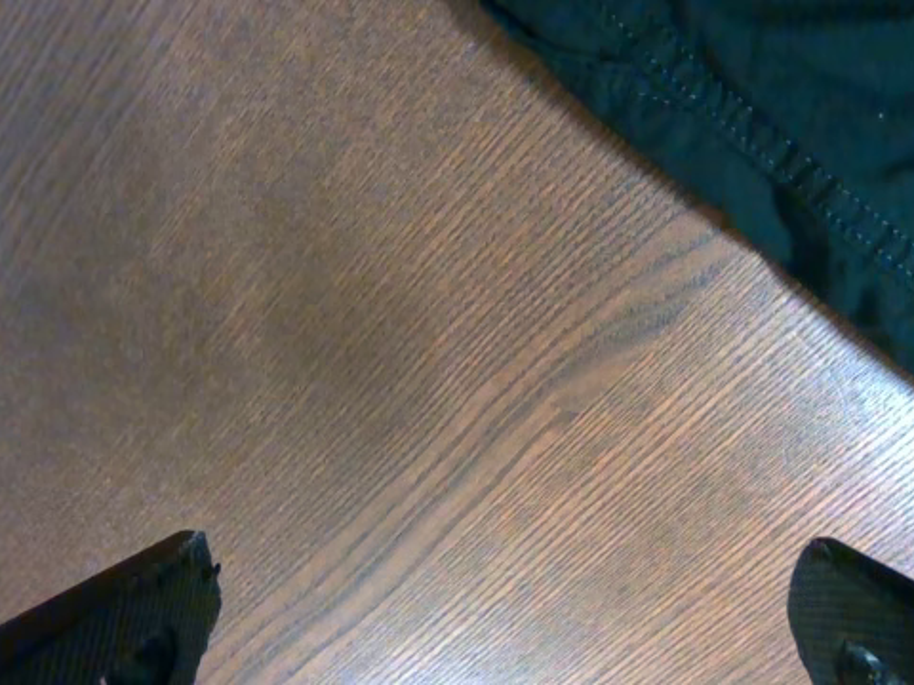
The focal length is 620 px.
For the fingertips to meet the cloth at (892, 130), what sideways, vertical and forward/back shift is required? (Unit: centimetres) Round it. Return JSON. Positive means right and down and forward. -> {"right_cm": 11, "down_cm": -5, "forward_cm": 11}
